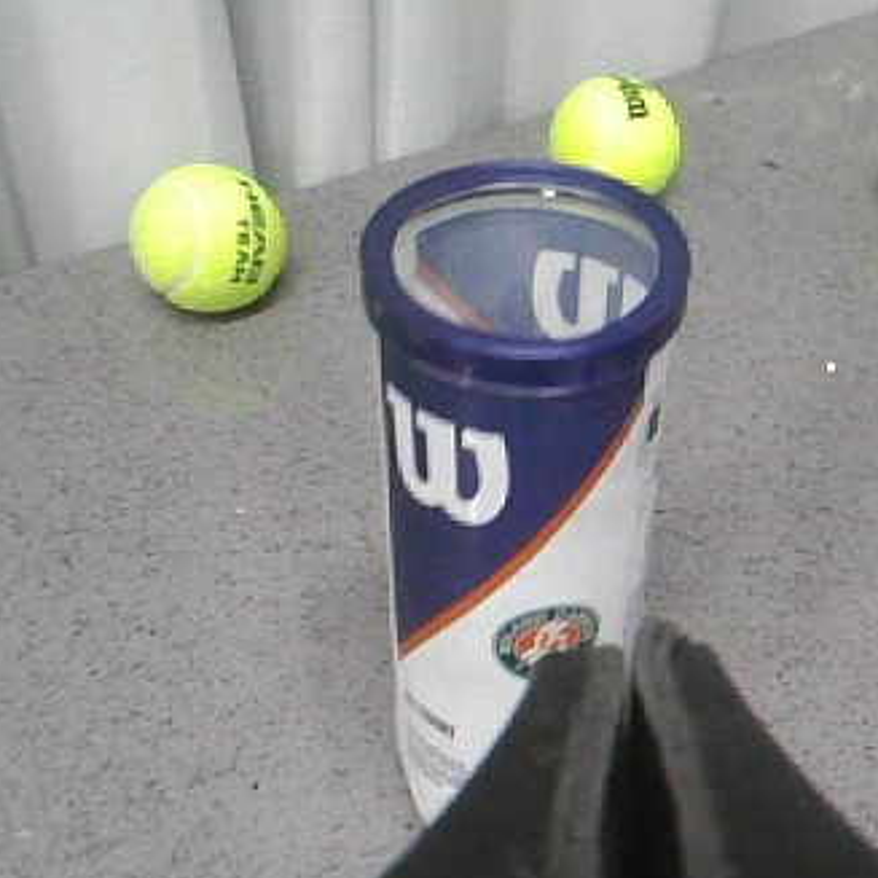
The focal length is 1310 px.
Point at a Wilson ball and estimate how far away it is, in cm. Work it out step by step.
Position in the image: (208, 234)
Edges: (130, 238), (288, 238)
Apparent size = 288 − 130 = 158 px
Actual size ≈ 6.6 cm
Distance from the camera = focal length × actual size / apparent size = 1310 × 6.6 / 158 = 54.7 cm
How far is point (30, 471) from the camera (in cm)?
52.7
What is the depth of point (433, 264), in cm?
30.8
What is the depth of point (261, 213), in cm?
58.1
